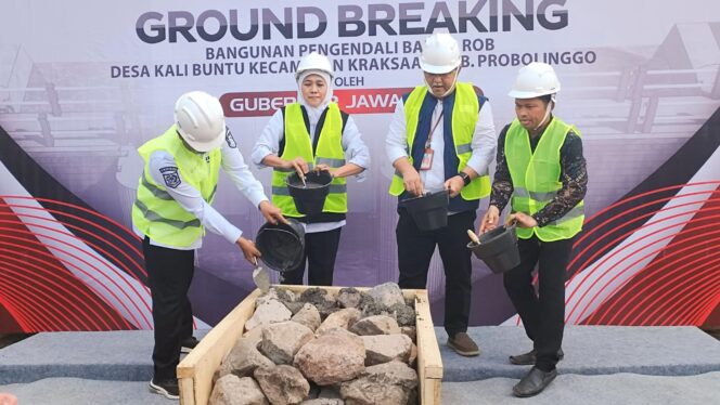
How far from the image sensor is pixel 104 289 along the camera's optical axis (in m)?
4.18

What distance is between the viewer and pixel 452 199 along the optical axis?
3.32 m

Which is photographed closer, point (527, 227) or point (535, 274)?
point (527, 227)

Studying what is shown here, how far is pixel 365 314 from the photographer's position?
2.96 m

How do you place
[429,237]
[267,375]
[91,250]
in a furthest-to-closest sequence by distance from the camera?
[91,250]
[429,237]
[267,375]

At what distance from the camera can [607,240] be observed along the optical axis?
397 centimetres

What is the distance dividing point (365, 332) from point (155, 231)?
1112 millimetres

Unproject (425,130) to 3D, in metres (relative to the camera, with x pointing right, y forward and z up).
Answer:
(0.36, 3.35, 0.39)

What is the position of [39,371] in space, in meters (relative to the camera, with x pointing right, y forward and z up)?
(-1.82, 3.51, -0.97)

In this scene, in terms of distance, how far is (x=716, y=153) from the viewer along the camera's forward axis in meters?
3.85

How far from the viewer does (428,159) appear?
3346mm

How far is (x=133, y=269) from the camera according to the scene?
415cm

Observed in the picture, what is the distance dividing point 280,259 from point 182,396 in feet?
3.28

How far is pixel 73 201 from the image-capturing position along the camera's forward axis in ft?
13.4

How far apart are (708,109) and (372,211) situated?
2176 mm

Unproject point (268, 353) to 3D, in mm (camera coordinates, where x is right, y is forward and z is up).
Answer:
(-368, 2480, -608)

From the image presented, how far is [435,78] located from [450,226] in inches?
31.5

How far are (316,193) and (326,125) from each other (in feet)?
1.59

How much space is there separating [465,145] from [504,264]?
783mm

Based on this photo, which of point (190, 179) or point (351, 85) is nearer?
point (190, 179)

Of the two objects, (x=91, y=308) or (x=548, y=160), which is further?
(x=91, y=308)

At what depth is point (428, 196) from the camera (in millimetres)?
3100

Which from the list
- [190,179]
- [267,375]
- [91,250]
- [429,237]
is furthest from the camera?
[91,250]
